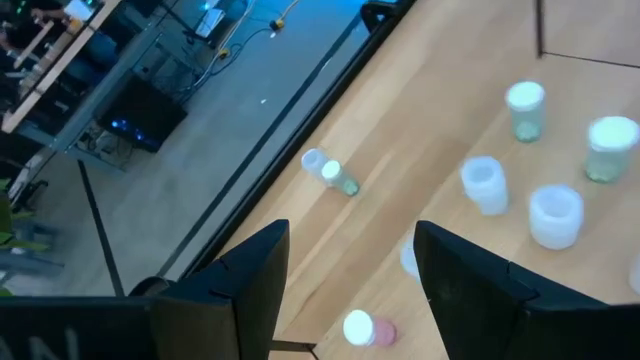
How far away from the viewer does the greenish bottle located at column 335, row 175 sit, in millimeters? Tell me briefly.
Roughly 404 millimeters from the viewpoint.
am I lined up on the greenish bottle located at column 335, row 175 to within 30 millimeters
Nope.
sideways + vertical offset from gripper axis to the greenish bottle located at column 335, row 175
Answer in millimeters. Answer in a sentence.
It's 4 millimeters right and 74 millimeters down in the gripper's frame.
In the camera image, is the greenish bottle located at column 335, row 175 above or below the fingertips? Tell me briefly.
In the camera image, the greenish bottle located at column 335, row 175 is above the fingertips.
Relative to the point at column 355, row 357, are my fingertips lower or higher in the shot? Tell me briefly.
The fingertips are higher in the shot.
